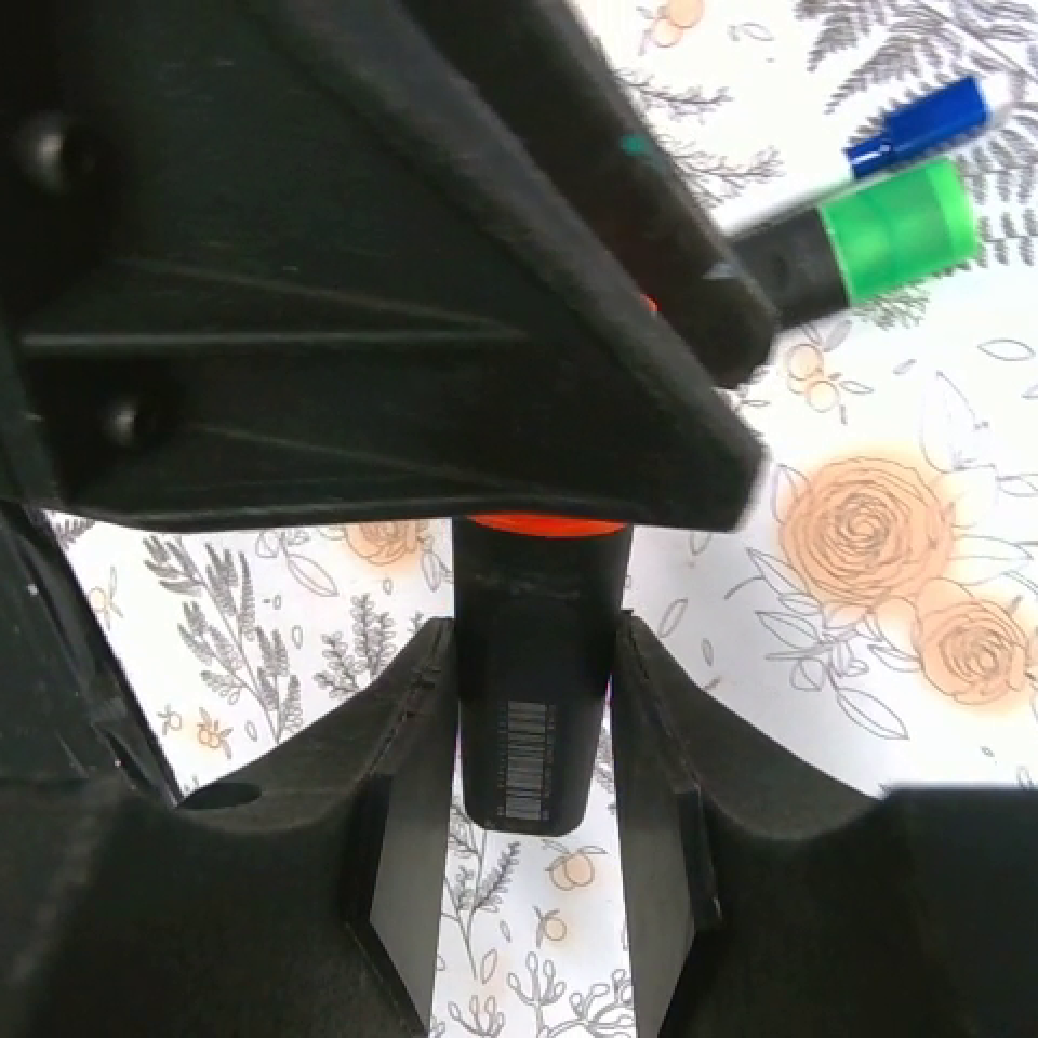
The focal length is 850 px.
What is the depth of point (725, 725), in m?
0.095
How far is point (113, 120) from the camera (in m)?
0.079
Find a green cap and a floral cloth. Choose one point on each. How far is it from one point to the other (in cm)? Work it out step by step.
Green cap: at (902, 228), depth ≈ 20.7 cm
Floral cloth: at (974, 584), depth ≈ 21.8 cm
Difference across the image ≈ 9.1 cm
Depth difference = 21.8 − 20.7 = 1.1 cm
Distance = √(difference across the image² + depth difference²) = √(9.1² + 1.1²) = 9.2 cm
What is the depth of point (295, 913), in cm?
5.4
